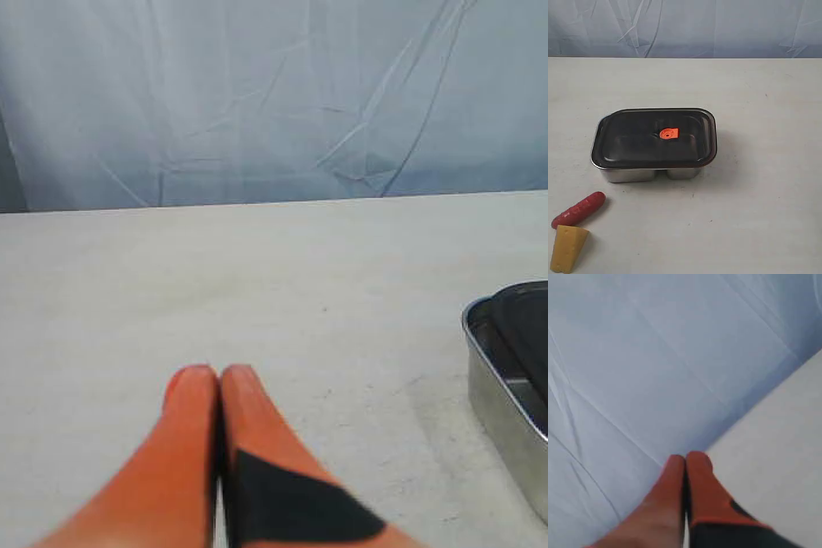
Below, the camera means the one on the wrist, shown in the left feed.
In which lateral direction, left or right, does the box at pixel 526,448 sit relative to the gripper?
Going by the photo, right.

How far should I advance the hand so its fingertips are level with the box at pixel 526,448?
0.143 m.

